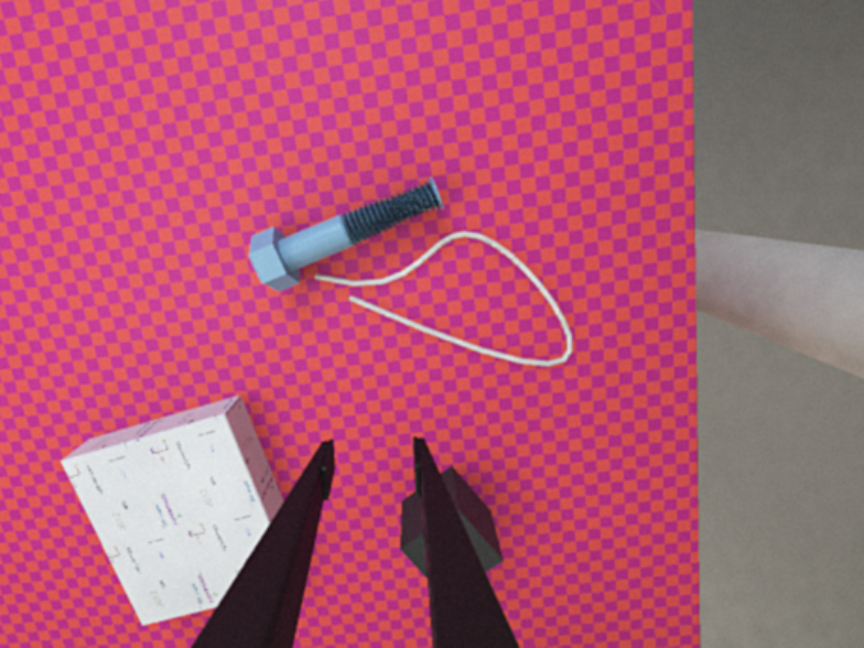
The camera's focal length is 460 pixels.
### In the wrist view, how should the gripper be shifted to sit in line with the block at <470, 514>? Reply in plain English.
About 5.2 centimeters right and 10.9 centimeters down.

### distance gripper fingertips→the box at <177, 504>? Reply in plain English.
That's about 20.9 centimeters.

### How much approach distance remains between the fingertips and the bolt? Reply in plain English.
Looks like 11.9 centimeters.

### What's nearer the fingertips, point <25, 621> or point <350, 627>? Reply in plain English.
Closer one's point <350, 627>.

